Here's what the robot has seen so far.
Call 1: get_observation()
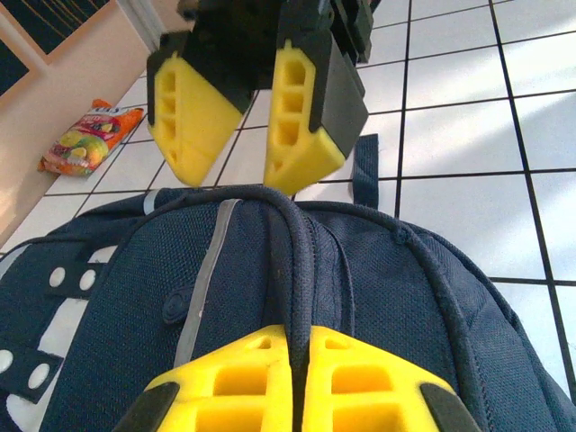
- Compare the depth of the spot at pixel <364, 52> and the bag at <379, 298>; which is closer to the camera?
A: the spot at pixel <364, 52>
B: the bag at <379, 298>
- B
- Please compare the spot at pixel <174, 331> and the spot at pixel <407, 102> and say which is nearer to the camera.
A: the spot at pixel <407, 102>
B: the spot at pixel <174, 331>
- B
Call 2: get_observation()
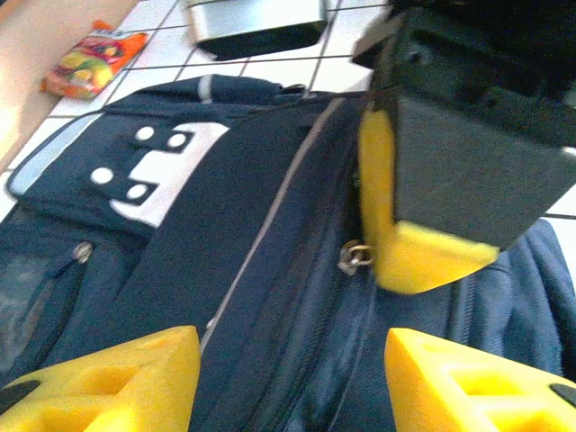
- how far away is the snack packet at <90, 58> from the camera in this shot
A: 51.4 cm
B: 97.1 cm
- A
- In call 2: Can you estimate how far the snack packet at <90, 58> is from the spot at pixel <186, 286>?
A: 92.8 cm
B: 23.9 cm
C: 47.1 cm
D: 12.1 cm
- C
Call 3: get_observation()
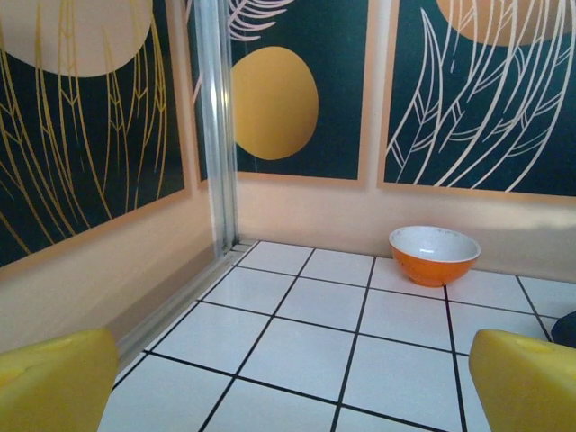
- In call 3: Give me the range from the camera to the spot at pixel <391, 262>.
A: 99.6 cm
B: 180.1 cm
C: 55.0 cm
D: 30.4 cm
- C
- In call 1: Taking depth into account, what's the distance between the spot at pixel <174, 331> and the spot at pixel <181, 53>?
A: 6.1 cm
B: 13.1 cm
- B
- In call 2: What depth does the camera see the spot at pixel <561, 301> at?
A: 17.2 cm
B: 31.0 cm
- A
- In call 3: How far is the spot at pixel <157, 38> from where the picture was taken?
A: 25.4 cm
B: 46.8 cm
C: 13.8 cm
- B
